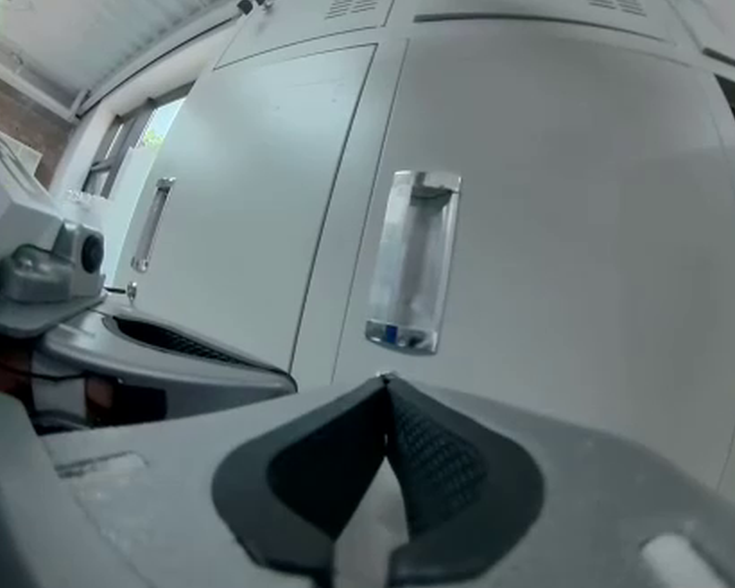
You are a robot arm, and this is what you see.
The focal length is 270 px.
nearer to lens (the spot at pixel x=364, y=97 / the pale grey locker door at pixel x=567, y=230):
the pale grey locker door at pixel x=567, y=230
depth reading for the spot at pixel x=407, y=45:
173 mm
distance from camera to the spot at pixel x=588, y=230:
122 mm
